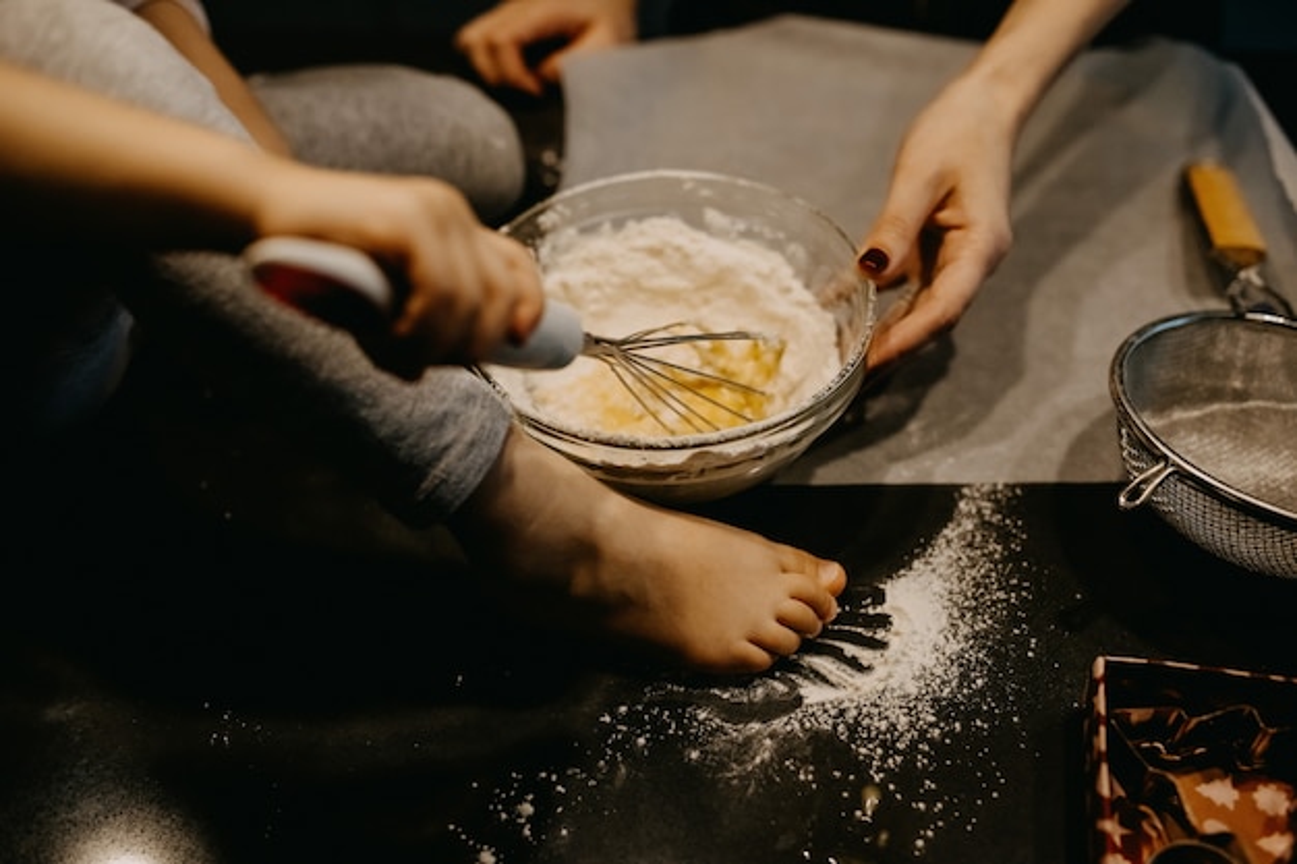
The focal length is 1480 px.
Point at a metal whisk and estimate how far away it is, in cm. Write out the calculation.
Position in the image: (548, 338)
Endpoints: (245, 251), (763, 396)
Size in the image = sqrt((763 - 245)^2 + (396 - 251)^2) = 538 px
Physical size ≈ 22.1 cm
Distance from the camera = focal length * physical size / size in the image = 1480 * 22.1 / 538 = 60.8 cm
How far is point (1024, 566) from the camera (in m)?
0.782
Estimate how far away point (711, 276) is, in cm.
86.2
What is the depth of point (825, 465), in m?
0.836
